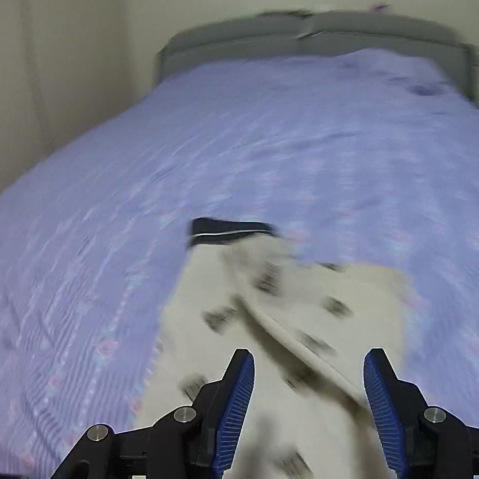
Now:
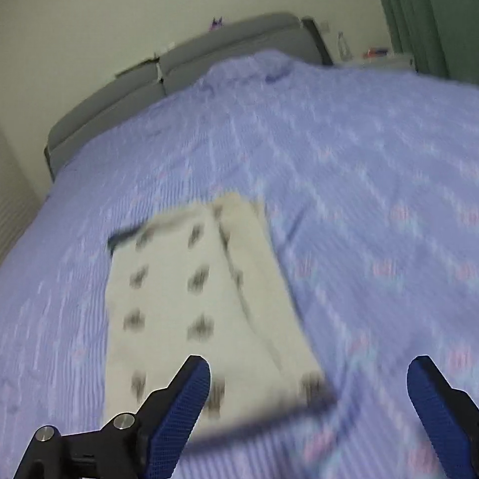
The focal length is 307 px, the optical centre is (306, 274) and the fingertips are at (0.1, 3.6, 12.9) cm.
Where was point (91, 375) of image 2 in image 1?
[115, 387]
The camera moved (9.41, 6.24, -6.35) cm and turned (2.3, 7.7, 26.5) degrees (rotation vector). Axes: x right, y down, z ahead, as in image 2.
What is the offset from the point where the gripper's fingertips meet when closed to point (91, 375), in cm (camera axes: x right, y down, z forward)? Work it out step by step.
Match in image 1: (115, 387)
Lens distortion: too large to triangulate
Depth by eye ≈ 23.3 cm
Right of the camera ≈ -21.0 cm
Down from the camera ≈ 9.7 cm
Offset = (right, down, depth) − fingertips = (-21.0, 9.7, 23.3) − (0.1, 3.6, 12.9) = (-21.1, 6.1, 10.4) cm
Between the fingers? no
